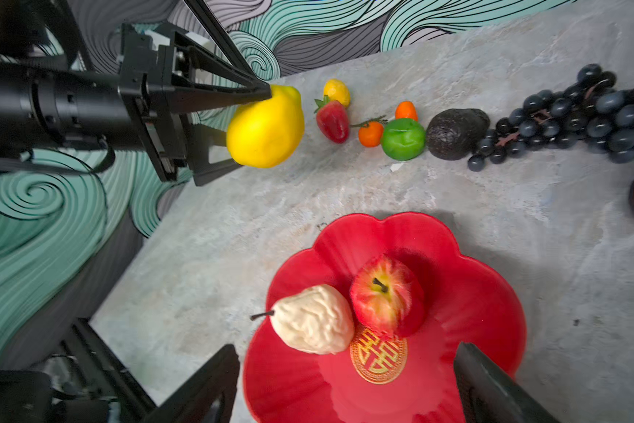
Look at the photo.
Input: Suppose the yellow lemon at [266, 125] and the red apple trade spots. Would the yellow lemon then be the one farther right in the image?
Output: Yes.
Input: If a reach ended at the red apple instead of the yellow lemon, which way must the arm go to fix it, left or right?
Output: Left.
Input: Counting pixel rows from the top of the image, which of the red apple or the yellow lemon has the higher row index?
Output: The red apple.
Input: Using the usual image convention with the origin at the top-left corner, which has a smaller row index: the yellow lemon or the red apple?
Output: The yellow lemon.
